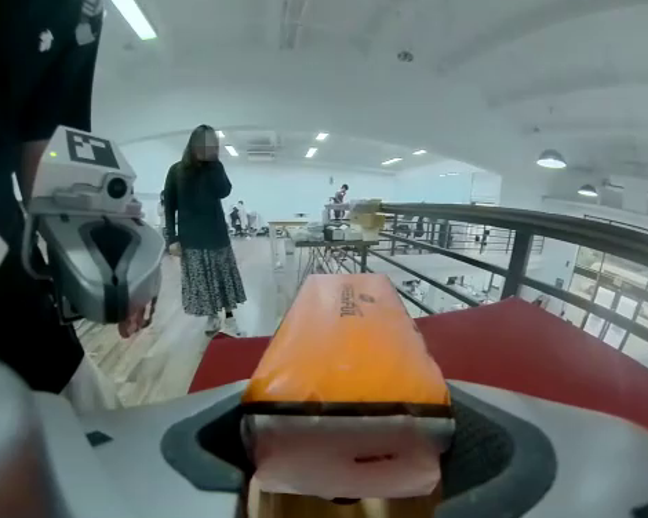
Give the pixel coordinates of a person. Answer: (203, 240)
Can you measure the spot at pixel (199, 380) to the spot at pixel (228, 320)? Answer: Estimated: 1765 millimetres.
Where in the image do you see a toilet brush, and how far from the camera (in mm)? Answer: I don't see the toilet brush anywhere in the frame.
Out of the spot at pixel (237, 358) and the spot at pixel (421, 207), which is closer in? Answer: The closer one is the spot at pixel (237, 358).
